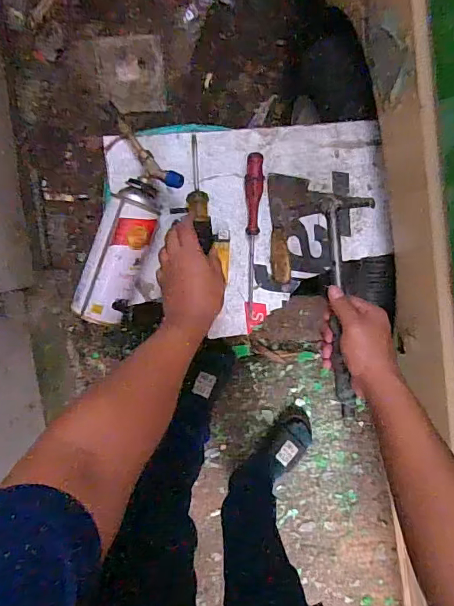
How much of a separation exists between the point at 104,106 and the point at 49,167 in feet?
0.597

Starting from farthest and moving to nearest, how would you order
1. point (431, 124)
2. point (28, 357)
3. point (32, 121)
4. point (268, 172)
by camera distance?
point (32, 121) > point (28, 357) > point (268, 172) > point (431, 124)

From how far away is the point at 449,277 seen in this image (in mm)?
479

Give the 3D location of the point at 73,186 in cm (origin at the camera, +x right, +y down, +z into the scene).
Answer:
(-34.7, -26.4, 107.9)

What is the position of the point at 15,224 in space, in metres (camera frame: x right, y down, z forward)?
(-0.381, -0.142, 0.866)

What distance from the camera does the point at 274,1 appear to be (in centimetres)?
101.0

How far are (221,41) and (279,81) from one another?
153 mm

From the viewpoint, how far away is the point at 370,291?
2.306 ft

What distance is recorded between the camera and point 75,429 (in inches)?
14.13

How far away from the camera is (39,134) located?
101.3cm

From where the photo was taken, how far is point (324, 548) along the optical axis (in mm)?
1272

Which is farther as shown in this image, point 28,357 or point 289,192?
point 28,357

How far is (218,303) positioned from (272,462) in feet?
2.424

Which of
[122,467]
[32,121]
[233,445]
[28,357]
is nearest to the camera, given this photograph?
[122,467]

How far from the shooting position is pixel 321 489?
48.94 inches

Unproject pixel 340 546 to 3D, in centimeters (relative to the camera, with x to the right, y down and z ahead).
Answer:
(31.9, 68.2, 127.7)

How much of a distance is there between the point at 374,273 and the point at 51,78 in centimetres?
78.3

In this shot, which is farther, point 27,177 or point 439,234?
point 27,177

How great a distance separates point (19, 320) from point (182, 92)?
0.601m

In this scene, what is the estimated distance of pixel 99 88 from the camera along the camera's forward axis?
1.031m

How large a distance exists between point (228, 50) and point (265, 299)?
672 mm

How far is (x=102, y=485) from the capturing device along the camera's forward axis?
1.148ft

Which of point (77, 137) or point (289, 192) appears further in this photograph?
point (77, 137)
